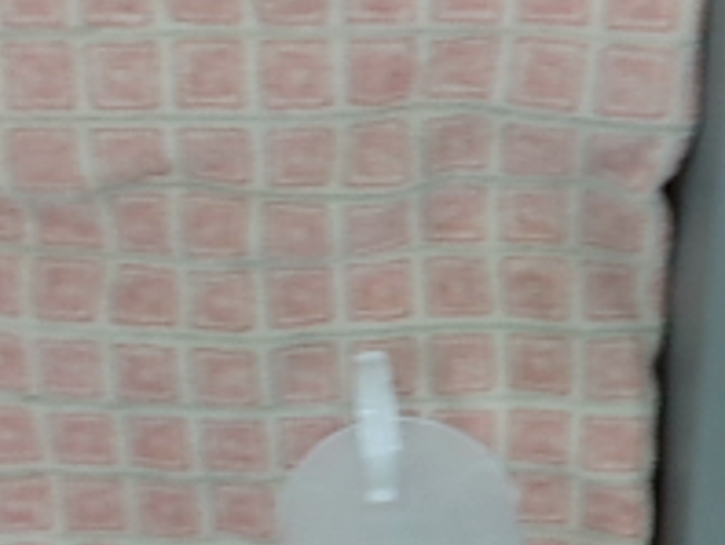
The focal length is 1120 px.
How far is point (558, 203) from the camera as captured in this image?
0.31m

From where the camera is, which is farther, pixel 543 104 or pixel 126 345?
pixel 126 345

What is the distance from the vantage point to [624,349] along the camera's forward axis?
307 millimetres

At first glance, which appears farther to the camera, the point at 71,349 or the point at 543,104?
the point at 71,349

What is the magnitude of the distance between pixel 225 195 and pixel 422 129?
0.06 meters

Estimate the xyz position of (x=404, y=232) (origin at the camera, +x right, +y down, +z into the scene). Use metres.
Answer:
(0.012, -0.011, 0.311)

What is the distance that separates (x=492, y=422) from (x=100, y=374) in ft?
0.37

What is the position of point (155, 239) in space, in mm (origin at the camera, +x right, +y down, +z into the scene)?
(-56, -9, 315)

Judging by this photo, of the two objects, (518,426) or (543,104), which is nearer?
(543,104)

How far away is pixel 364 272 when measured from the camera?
12.39 inches

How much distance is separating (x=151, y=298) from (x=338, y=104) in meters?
0.08

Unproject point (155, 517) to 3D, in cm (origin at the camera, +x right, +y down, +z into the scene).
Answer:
(-6.1, 7.3, 33.8)

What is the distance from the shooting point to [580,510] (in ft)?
1.06

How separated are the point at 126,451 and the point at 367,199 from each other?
0.11m

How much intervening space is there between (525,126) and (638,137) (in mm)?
29

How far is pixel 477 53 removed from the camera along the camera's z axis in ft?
0.95

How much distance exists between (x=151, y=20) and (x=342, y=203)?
0.07 metres

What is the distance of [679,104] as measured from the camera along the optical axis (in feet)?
0.92

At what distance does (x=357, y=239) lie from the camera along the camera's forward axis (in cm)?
30.8

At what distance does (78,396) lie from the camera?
32.8 cm

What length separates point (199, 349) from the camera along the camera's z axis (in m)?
0.32
